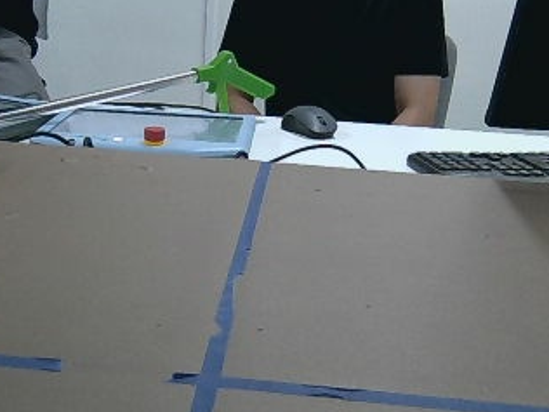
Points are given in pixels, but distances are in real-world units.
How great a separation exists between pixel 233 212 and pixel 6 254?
0.179m

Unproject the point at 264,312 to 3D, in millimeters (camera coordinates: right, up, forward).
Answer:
(-5, -60, 452)

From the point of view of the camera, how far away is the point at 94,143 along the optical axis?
1.054 m

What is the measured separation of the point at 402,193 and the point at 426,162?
0.460 meters

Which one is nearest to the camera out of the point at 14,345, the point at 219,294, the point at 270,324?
the point at 14,345

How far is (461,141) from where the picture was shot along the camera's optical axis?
53.24 inches

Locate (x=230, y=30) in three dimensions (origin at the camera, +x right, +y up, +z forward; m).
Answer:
(-0.101, 0.395, 1.848)

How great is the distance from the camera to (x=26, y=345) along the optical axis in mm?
393

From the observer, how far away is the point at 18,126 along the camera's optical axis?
112.6 cm

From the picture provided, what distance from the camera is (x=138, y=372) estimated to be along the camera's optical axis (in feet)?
1.235

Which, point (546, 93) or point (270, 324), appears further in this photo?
point (546, 93)

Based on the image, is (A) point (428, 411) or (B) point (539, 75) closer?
(A) point (428, 411)

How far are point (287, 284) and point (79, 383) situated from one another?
16.3 centimetres

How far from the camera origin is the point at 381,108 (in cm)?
175.5

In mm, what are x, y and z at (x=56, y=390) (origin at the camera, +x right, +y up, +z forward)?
(-99, -84, 356)

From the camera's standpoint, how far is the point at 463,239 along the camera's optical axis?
1.940 feet

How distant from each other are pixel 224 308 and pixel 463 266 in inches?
6.98

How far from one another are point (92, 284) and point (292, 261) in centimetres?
13.3

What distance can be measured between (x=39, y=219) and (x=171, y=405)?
10.14 inches

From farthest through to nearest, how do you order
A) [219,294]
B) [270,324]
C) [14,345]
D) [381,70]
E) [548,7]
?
[381,70], [548,7], [219,294], [270,324], [14,345]

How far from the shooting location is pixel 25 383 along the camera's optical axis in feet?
1.180

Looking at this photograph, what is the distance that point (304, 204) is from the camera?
645 millimetres

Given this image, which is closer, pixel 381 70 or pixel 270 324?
pixel 270 324
